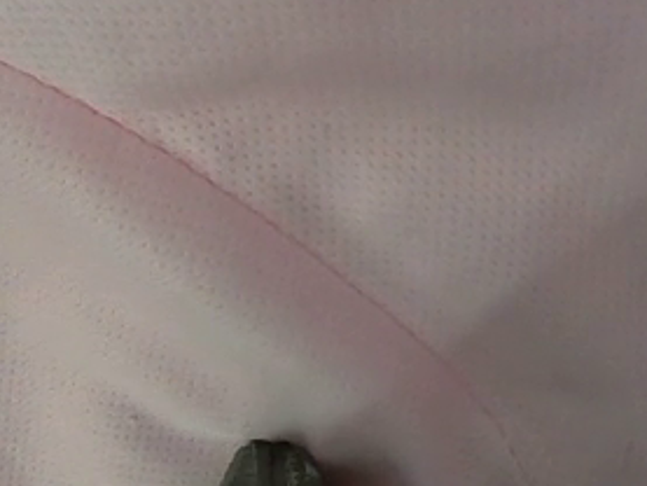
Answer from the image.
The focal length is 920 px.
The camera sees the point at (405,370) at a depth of 145 mm.
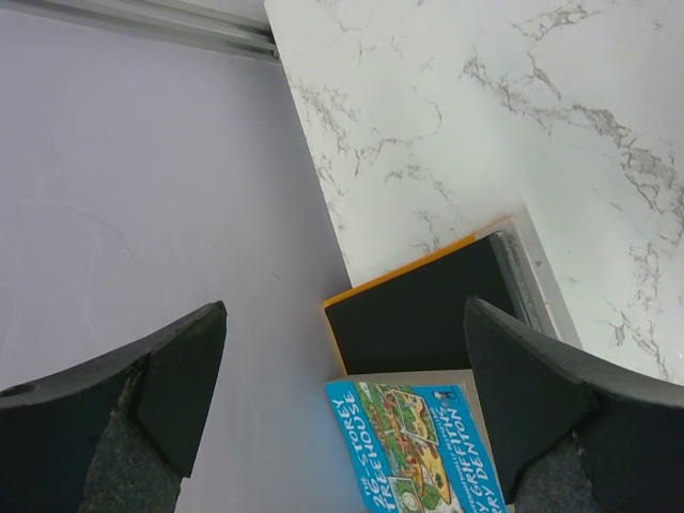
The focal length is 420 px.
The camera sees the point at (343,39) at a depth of 380 mm.
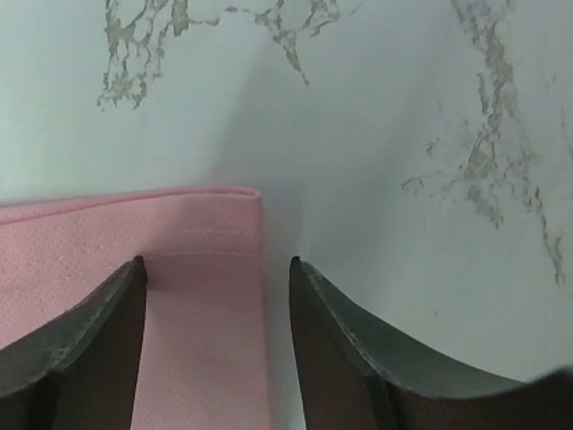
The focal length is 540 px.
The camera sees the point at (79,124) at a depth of 139 mm.
